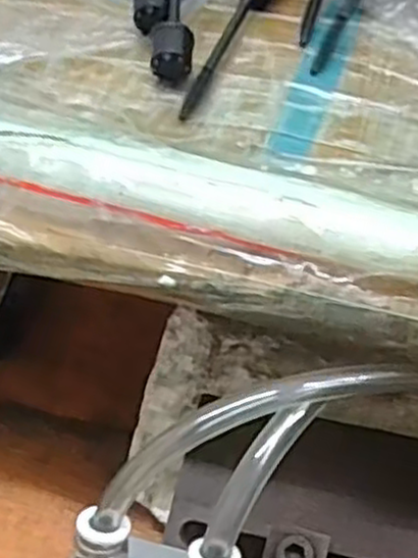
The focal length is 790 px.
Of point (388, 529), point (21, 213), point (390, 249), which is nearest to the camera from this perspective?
point (390, 249)

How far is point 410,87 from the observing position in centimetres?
28.0

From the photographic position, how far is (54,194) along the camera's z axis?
0.23 metres

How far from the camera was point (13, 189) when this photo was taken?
0.24 meters

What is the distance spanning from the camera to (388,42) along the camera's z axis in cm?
29.5

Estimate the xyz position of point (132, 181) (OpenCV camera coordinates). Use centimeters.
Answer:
(-2.2, -2.8, 22.7)

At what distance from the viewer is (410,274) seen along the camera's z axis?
0.675ft

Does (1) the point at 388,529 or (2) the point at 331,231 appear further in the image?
(1) the point at 388,529

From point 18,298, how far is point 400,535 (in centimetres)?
21.4

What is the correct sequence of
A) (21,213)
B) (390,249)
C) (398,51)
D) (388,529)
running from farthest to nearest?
(398,51) > (388,529) > (21,213) > (390,249)

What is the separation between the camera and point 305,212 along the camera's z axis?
213 mm

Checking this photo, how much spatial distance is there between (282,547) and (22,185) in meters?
0.14

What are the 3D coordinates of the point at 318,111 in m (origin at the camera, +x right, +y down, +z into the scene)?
(0.037, -0.056, 0.269)

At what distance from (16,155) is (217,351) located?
0.371 ft

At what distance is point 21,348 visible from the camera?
0.37m

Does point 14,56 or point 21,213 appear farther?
point 14,56

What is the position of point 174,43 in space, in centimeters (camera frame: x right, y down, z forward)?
(-1.1, -8.0, 27.6)

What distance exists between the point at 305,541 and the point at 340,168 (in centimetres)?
11.7

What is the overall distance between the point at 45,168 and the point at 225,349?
10.9cm

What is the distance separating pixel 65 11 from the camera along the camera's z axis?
1.020 ft

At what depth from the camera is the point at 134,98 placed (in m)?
0.28

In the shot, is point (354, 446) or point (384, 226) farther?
point (354, 446)
